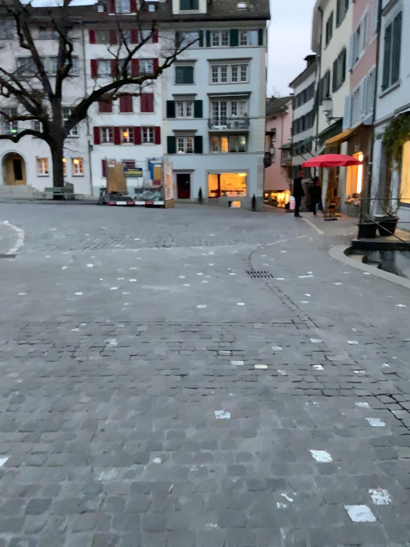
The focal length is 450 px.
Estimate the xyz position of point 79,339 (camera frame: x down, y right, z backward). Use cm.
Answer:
(62, -108, -391)

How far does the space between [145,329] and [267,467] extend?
7.45ft

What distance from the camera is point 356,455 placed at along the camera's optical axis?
2297 mm

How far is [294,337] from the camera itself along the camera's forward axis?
4.10 meters

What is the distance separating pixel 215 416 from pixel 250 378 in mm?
623

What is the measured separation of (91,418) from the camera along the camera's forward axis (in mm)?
2580

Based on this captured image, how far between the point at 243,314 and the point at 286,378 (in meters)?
1.59

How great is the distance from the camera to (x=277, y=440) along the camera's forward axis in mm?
2416

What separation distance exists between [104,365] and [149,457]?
1.25 metres

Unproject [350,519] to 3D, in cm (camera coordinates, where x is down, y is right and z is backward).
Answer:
(102, 59, -185)

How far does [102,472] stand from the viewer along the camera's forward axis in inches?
82.6

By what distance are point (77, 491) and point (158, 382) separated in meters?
1.18

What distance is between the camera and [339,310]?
16.2ft

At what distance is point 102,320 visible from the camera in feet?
14.6

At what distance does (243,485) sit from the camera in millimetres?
2033

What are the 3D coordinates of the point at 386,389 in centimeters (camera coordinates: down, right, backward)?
(82, 123, -307)

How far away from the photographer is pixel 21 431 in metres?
2.44

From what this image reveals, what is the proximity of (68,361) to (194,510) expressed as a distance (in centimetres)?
188
